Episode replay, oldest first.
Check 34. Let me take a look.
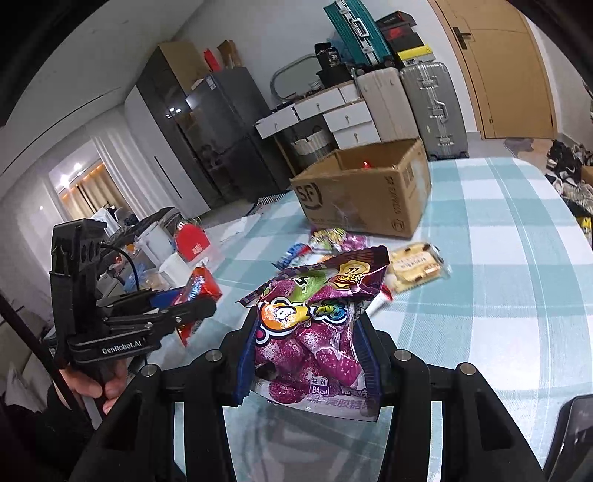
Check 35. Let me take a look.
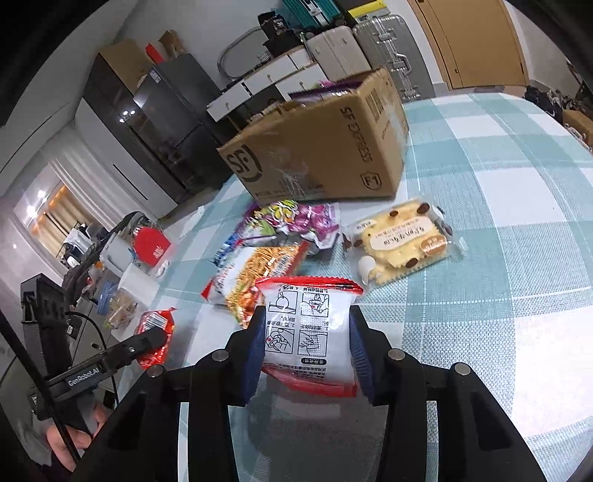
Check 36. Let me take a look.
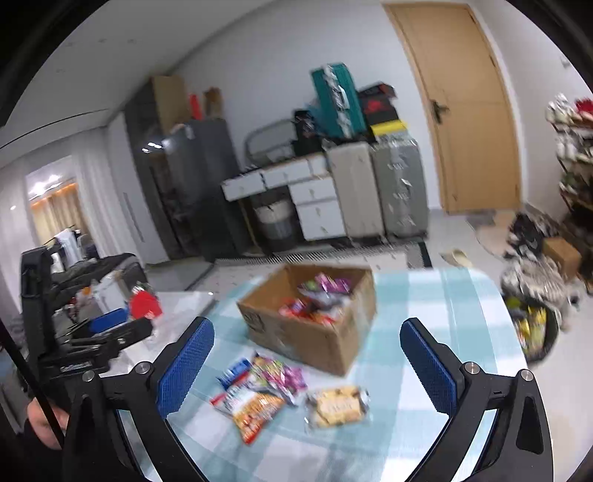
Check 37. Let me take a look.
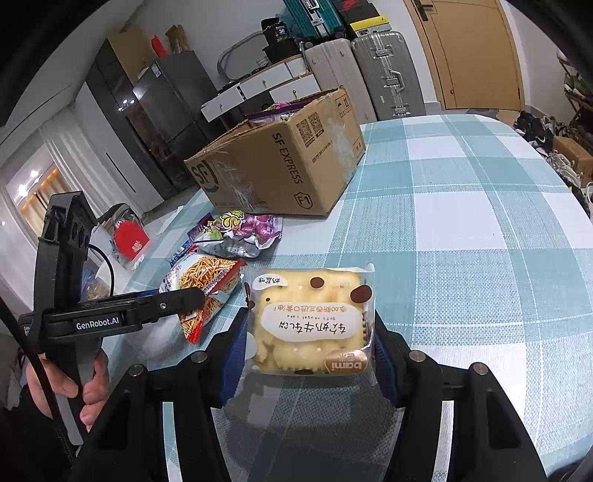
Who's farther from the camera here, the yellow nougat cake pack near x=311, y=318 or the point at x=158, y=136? The point at x=158, y=136 is the farther one.
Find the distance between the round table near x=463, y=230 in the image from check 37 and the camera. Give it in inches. Close to 6.6 inches.
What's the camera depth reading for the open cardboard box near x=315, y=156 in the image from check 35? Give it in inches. Maybe 8.6 inches.
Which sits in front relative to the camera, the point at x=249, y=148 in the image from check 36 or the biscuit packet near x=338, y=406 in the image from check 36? It's the biscuit packet near x=338, y=406 in the image from check 36.
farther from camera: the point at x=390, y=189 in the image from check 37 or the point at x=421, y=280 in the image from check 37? The farther one is the point at x=390, y=189 in the image from check 37.
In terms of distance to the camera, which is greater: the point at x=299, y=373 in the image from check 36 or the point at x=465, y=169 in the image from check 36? The point at x=465, y=169 in the image from check 36, by depth.
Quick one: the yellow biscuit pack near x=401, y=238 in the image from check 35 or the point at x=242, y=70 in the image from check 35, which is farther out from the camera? The point at x=242, y=70 in the image from check 35 is more distant.
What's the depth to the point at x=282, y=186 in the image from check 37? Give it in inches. It's 9.3 inches away.
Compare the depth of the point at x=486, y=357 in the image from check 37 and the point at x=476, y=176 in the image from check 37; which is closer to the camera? Going with the point at x=486, y=357 in the image from check 37.
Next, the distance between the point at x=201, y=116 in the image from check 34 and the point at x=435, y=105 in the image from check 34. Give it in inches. Around 94.5 inches, point to point.
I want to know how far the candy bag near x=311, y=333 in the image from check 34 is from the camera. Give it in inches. Maybe 4.1 inches.
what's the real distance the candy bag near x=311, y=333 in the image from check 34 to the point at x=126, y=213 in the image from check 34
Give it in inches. Best guess: 196.1 inches.
